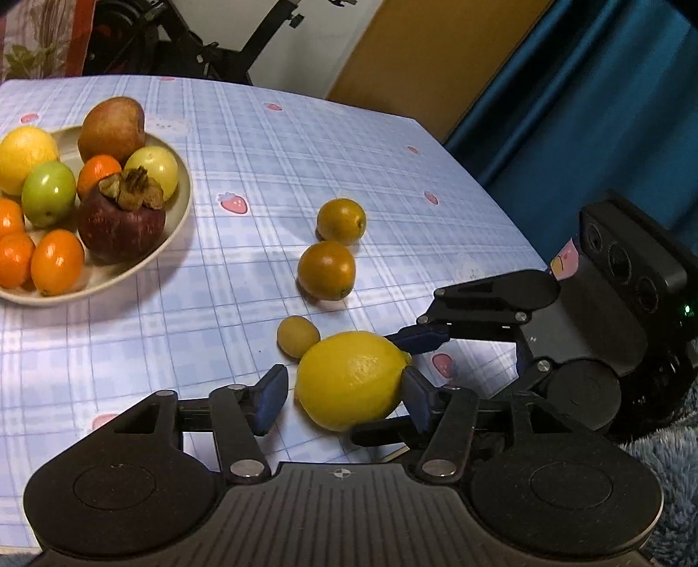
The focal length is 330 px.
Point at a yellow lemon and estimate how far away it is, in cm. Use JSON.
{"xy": [351, 378], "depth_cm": 13.8}
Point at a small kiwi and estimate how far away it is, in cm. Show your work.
Pixel: (298, 336)
Edges: (280, 350), (310, 321)
Apparent span = √((310 − 280)² + (350 − 321)²) = 42 px
Real span ≈ 2.4 cm
Distance from the camera = focal length × real span ÷ apparent span = 330 × 2.4 ÷ 42 = 18.9 cm
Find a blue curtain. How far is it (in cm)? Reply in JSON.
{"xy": [589, 109], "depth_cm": 43.5}
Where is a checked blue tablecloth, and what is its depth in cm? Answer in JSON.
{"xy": [262, 153], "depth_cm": 30.1}
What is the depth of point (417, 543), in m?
0.039
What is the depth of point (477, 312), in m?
0.172
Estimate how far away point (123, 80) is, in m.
0.284
